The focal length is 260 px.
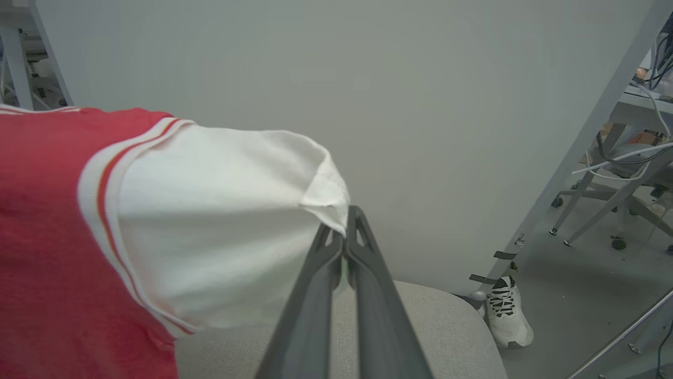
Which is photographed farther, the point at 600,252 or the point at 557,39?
the point at 600,252

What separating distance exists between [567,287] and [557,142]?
3.564 ft

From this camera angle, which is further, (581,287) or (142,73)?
(581,287)

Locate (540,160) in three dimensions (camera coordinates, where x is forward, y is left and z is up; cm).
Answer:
(48.6, -39.5, 5.3)

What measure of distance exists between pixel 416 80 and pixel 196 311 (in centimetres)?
47.7

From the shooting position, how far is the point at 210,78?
1.803ft

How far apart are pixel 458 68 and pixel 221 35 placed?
1.470ft

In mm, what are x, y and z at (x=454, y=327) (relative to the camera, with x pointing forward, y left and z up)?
(453, -212, -249)

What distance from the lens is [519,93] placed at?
436mm

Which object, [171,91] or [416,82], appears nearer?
[416,82]

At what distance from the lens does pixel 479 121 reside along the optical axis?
18.72 inches

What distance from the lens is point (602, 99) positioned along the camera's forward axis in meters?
0.41

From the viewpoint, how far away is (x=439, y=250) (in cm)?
65.9

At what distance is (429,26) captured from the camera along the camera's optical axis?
0.42m

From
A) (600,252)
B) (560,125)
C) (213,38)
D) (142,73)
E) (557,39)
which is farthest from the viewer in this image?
(600,252)

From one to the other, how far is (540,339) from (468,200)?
0.76 meters

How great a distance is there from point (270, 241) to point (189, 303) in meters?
0.04

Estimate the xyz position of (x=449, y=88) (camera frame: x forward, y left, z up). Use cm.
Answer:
(45.7, -20.4, 17.8)

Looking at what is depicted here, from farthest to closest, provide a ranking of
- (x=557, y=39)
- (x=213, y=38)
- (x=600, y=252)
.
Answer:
1. (x=600, y=252)
2. (x=213, y=38)
3. (x=557, y=39)

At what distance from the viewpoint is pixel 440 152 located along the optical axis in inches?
20.55

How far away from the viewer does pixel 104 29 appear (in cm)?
54.0

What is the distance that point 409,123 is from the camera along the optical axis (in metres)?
0.51

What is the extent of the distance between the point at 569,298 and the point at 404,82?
1294mm
